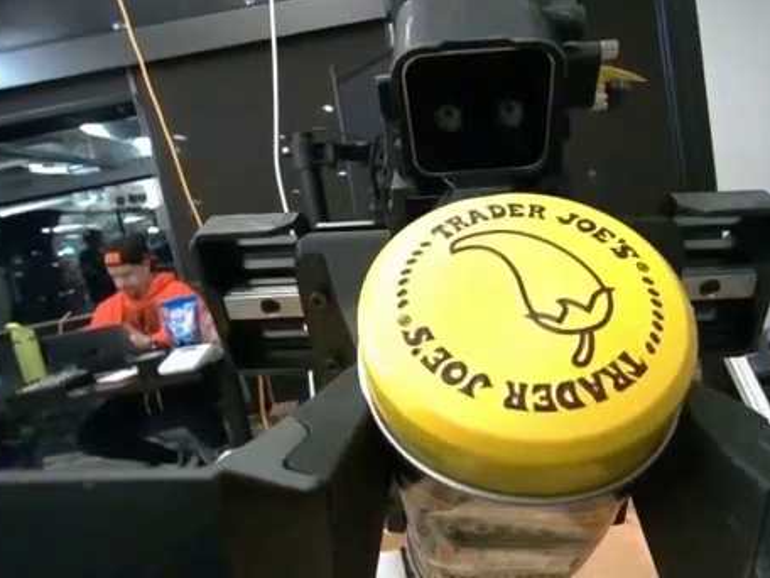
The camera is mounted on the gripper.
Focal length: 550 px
Operator: Set the gripper width for the yellow cap: how wide is it?
A: 43 mm
B: 13 mm
C: 23 mm
D: 7 mm
Robot: A
Operator: How far does the yellow cap lie from the point of view of this shot?
A: 141 mm
B: 283 mm
C: 70 mm
D: 35 mm
Robot: C
